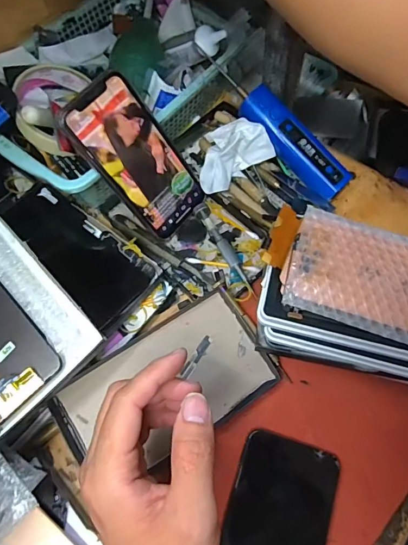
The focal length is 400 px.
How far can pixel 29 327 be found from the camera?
0.30 meters

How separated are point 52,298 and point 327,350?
0.22 m

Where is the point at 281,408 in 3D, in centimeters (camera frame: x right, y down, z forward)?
(6.6, 11.5, 33.6)

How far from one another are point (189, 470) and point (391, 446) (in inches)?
7.91

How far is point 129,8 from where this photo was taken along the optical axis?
1.531 feet

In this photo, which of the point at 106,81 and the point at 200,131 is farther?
the point at 200,131

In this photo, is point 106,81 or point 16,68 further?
point 16,68

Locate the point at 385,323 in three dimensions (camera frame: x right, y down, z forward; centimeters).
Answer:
(13.0, 3.7, 28.4)

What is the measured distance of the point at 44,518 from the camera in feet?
1.01

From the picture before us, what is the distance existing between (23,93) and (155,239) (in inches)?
7.65

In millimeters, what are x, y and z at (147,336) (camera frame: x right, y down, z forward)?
(-50, 57, 358)

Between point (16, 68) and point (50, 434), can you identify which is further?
point (16, 68)

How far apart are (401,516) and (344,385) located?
10.3 cm

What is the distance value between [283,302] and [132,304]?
5.75 inches

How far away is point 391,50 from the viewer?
8.97 inches

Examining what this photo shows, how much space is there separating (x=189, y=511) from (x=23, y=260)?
230mm

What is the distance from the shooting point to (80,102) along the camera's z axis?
13.24 inches

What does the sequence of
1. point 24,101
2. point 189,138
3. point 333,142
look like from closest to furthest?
point 24,101 < point 189,138 < point 333,142

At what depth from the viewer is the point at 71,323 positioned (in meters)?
0.31

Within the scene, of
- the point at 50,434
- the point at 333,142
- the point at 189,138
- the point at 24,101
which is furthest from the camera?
the point at 333,142

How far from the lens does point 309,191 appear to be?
41.4 centimetres

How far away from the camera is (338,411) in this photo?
332 millimetres

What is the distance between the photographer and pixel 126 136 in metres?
0.36
